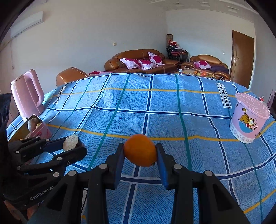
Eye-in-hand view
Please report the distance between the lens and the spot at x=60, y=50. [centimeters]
approximately 135.9 cm
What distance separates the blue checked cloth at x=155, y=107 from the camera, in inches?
approximately 10.2 in
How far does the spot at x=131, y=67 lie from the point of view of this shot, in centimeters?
approximately 200.6 cm
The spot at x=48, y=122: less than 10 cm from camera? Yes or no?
no
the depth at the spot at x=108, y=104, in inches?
approximately 10.8 in
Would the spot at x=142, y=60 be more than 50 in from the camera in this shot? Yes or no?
yes
